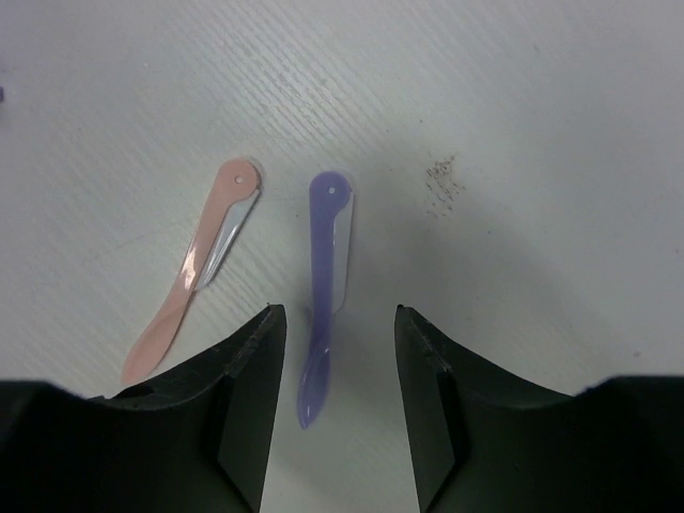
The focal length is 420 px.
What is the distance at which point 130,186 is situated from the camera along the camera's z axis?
15.9cm

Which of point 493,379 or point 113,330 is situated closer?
point 493,379

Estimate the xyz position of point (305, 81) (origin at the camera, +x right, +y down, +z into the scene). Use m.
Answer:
(-0.012, -0.062, 0.151)

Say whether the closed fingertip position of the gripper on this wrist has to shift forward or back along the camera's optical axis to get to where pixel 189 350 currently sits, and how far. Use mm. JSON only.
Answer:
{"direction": "forward", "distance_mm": 22}

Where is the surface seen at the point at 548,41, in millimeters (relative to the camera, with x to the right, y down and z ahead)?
(74, -75, 146)

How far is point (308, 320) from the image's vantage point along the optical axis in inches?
6.60

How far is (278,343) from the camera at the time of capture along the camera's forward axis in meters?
0.138

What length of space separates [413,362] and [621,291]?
0.106 metres

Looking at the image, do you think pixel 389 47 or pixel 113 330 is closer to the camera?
pixel 389 47

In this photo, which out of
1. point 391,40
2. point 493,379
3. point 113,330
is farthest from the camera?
point 113,330

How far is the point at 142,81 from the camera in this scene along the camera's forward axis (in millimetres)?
152

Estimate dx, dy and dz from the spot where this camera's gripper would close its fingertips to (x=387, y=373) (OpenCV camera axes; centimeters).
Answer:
(2.0, 2.7, 2.2)

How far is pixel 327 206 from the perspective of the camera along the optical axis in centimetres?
15.8

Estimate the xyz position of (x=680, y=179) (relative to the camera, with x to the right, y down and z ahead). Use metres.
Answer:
(0.127, -0.028, 0.154)

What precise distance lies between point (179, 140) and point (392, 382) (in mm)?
126

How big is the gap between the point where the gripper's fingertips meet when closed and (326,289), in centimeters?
1.8

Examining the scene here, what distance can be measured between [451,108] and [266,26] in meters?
0.072

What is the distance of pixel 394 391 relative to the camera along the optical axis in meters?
0.173

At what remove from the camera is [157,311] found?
168mm

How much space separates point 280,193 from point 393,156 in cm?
4.4

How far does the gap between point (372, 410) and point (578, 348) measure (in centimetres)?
8.7

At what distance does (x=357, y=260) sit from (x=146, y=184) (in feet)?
0.279

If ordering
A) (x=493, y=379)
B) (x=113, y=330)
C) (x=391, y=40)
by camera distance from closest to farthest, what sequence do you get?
(x=493, y=379) → (x=391, y=40) → (x=113, y=330)

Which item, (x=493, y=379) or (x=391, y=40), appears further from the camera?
(x=391, y=40)

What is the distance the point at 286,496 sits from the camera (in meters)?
0.183

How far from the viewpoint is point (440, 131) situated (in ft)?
0.502

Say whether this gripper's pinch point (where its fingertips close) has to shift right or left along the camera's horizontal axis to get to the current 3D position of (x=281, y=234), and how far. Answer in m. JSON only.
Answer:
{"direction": "left", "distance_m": 0.022}
